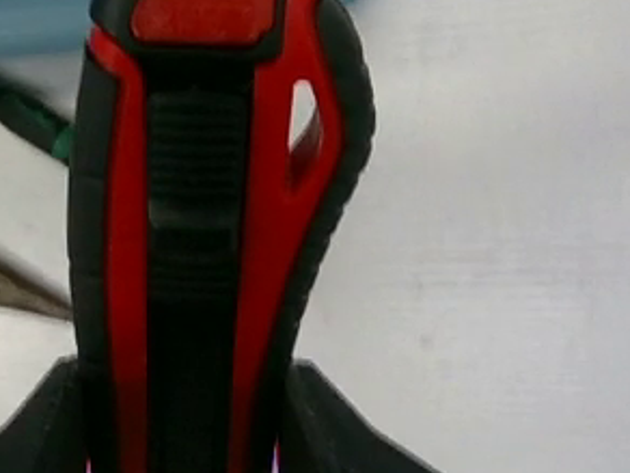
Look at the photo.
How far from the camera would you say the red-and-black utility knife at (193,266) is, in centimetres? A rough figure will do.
That's 11 centimetres.
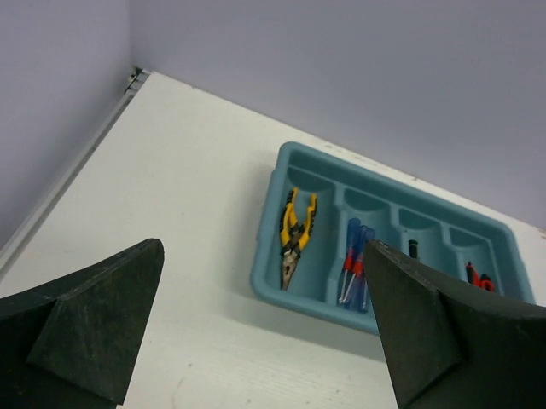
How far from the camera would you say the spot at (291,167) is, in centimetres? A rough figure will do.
That's 61 centimetres.
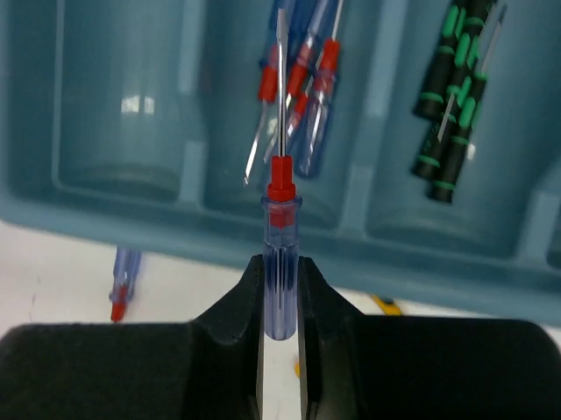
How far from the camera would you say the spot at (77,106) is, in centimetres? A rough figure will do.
That's 27 centimetres.
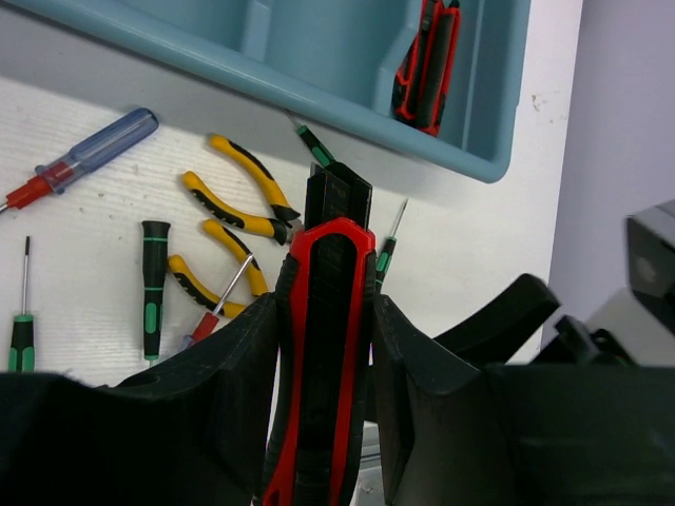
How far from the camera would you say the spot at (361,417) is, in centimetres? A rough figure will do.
That's 15 centimetres.
